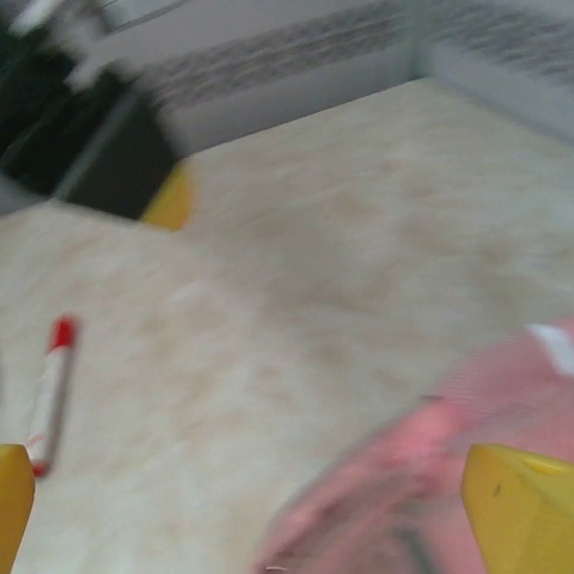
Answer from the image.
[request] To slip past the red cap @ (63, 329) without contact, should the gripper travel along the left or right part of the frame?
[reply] right
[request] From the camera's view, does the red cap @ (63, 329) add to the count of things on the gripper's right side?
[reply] no
